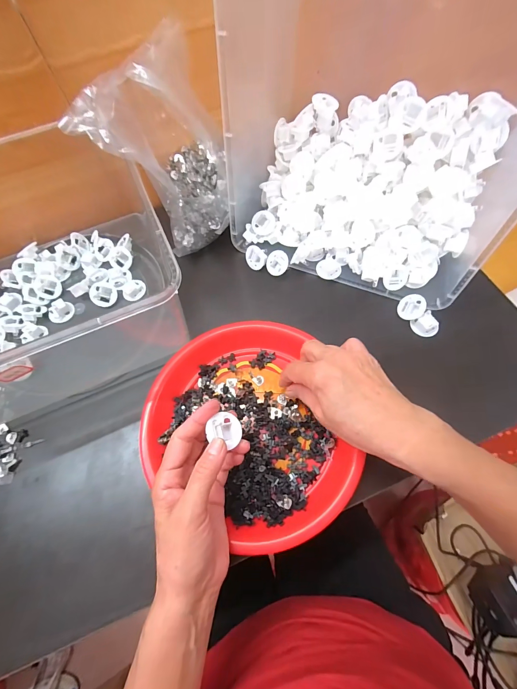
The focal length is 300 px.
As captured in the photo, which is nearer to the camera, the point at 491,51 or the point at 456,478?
the point at 456,478

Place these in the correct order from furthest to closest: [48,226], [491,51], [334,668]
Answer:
1. [48,226]
2. [491,51]
3. [334,668]

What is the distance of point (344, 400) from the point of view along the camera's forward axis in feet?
0.81

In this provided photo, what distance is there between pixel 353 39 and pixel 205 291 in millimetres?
357

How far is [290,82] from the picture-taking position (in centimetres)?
37.7

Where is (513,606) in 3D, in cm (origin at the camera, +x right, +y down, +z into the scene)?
(42.4, 43.7, 50.3)

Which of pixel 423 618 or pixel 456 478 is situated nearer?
pixel 456 478

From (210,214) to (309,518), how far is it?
38.4 centimetres

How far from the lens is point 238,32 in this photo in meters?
0.27

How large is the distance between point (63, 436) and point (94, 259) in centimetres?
24.7

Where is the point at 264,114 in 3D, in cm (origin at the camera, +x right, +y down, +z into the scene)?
(0.7, -27.8, 36.5)

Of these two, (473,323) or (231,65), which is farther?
(473,323)

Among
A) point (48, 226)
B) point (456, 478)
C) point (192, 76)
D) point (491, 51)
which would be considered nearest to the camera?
point (456, 478)

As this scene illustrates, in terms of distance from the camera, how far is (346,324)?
52.2cm

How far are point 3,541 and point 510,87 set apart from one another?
0.70m

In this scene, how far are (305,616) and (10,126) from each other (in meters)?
0.67

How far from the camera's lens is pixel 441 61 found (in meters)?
0.34

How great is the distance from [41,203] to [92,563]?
50.6 cm

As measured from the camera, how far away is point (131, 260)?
0.44m

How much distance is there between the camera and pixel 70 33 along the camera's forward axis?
31.6cm

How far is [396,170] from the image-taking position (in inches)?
14.60

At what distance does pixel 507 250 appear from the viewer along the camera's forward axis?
0.80 meters

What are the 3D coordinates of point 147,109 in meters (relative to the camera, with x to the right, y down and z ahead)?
(-0.135, -0.286, 0.368)
